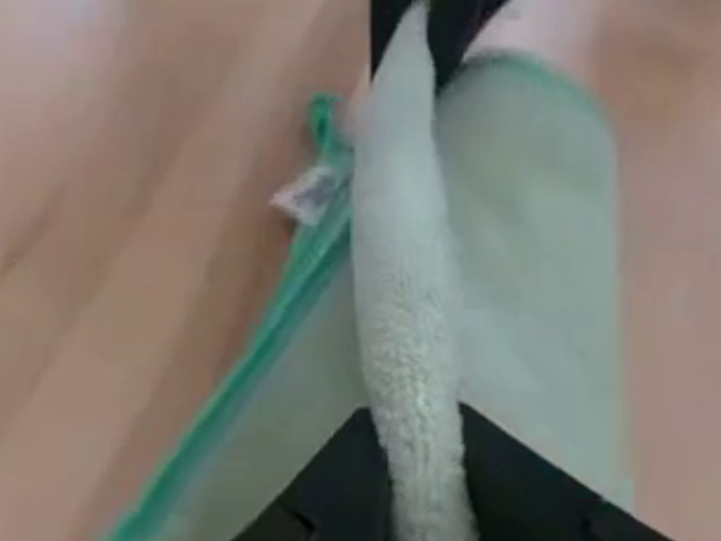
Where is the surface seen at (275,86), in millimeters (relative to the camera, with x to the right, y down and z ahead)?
(-32, -68, 283)

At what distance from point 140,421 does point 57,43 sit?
0.529 ft

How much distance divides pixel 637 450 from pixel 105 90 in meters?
0.20

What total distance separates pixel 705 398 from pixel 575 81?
0.507 ft

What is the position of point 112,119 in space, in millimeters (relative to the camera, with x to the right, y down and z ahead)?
(-82, -50, 252)

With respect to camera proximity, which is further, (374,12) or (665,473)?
(374,12)

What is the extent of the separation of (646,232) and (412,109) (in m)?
0.13

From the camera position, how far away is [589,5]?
384 mm

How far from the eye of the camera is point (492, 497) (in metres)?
0.08

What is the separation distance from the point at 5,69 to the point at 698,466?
0.25 metres

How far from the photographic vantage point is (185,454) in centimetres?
17.3

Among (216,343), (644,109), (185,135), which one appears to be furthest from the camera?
(644,109)

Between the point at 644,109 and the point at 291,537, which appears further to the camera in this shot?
the point at 644,109

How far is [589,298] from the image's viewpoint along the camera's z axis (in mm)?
233

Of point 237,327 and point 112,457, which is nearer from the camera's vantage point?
point 112,457

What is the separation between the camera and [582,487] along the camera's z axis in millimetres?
78

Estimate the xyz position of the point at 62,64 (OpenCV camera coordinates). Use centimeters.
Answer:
(-10.4, -7.2, 26.6)

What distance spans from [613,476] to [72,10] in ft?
0.82

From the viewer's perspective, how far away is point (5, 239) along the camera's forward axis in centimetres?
20.8

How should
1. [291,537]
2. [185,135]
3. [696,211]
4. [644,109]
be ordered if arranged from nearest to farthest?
[291,537] < [185,135] < [696,211] < [644,109]

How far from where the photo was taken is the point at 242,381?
0.19m

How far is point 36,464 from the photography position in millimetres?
166

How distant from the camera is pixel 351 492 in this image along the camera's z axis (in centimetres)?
7.6
